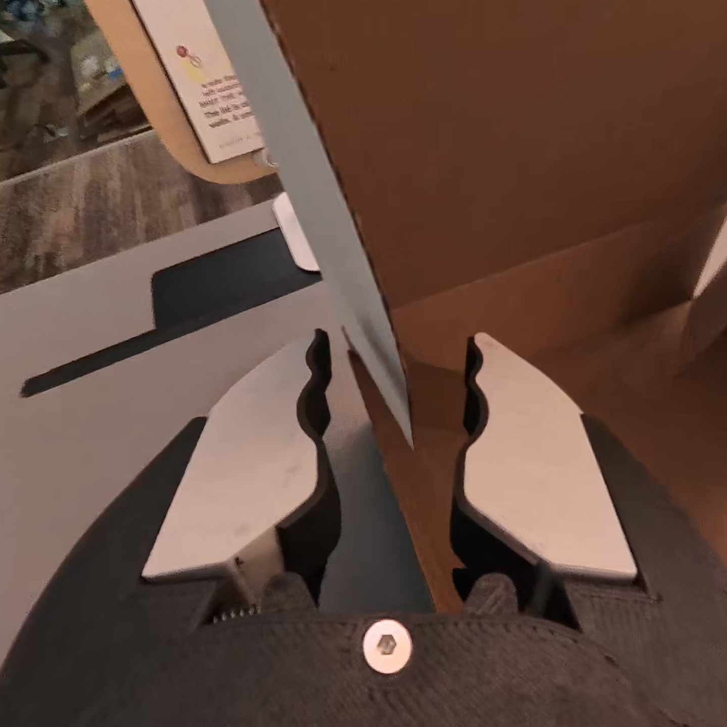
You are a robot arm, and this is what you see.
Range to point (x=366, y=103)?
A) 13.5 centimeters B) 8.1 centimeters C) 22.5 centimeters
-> A
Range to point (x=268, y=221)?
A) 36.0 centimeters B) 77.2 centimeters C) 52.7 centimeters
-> C
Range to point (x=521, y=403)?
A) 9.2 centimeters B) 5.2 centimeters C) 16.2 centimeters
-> A
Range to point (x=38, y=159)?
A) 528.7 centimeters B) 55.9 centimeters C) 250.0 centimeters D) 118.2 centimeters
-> C
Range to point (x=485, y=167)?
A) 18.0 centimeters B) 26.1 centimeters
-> A
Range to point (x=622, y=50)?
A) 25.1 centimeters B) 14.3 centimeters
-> B
